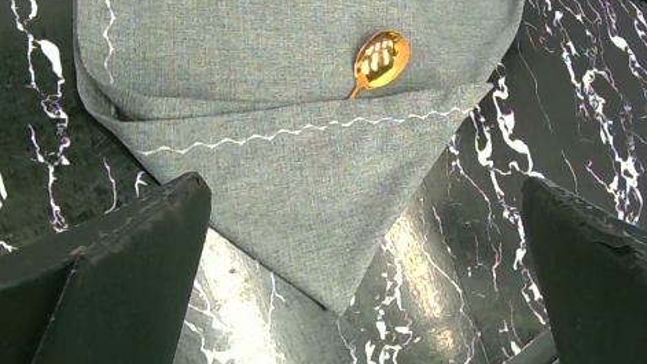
Relative to the gripper, how far over to the left or right is the grey napkin at 225,19? Round it.
left: 0.11 m
whats the distance gripper tips -> the gold spoon at 381,61
Round it.
0.31 m
How much does the wrist need to advance for the fingertips to be even with the grey napkin at 225,19? Round it.
0.24 m
